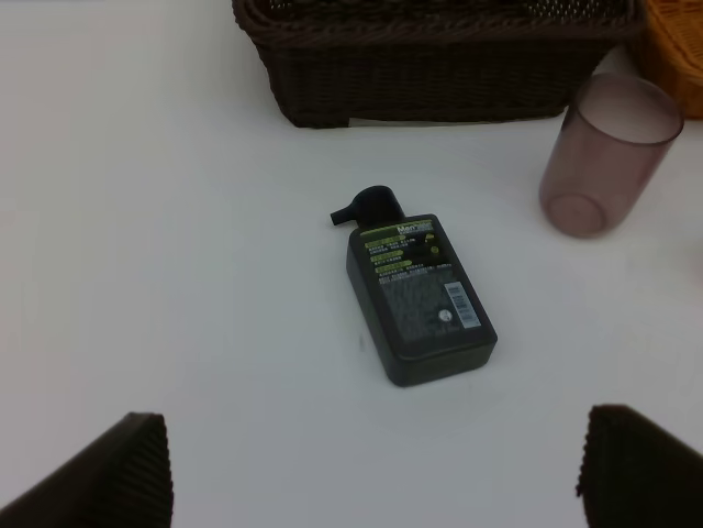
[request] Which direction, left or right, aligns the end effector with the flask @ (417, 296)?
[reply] Right.
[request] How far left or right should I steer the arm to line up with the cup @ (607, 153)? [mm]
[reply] 152 mm to the right.
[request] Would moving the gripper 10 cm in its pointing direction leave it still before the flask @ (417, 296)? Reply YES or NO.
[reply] YES.
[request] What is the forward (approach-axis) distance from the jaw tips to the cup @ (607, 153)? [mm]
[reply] Approx. 302 mm.
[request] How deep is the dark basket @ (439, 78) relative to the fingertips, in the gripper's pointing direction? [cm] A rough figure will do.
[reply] Approx. 41 cm.
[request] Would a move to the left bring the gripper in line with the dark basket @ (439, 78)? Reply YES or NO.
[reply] NO.
